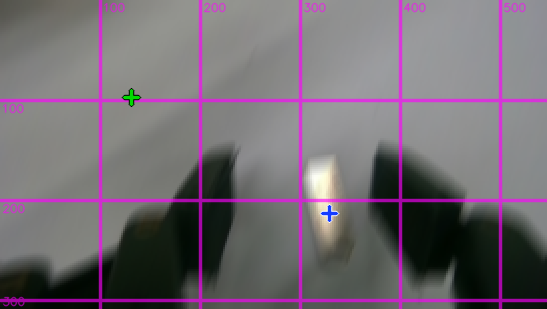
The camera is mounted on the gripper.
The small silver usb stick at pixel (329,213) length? ~1.5 inches
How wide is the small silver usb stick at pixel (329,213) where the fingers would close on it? ~0.5 inches
